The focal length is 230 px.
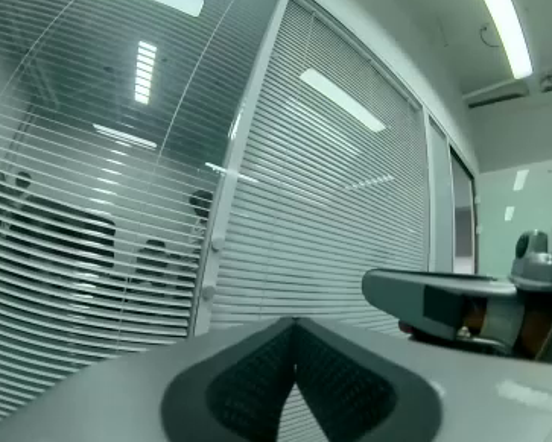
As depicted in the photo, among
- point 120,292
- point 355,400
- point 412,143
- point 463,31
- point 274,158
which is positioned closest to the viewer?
point 355,400

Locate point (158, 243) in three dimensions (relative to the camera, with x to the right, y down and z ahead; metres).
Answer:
(-0.235, 0.047, 0.441)

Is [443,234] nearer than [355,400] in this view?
No

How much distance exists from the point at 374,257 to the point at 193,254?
623mm

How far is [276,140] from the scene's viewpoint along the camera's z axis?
61.1cm

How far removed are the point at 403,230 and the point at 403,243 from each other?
6.1 centimetres

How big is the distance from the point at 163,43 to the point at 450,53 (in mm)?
2853

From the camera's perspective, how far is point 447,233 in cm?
121.4

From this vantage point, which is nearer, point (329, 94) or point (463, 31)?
point (329, 94)

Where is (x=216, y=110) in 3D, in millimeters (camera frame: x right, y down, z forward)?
(-149, -270, 522)

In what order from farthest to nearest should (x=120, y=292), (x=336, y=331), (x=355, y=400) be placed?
(x=120, y=292) > (x=336, y=331) > (x=355, y=400)

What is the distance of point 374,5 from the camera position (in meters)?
1.07

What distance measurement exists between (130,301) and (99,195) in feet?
0.69

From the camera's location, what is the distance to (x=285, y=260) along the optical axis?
1.939 feet

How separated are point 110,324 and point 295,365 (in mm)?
436

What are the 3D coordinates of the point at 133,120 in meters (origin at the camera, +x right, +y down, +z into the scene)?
(-0.302, -0.205, 0.419)

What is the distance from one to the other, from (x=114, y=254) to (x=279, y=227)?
0.37 meters

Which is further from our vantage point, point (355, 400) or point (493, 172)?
point (493, 172)

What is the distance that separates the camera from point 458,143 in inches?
62.47

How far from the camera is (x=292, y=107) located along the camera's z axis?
25.87 inches

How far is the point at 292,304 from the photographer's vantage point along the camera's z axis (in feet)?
1.94

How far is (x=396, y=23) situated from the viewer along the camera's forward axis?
1.21m

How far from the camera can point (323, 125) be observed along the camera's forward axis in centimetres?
71.4
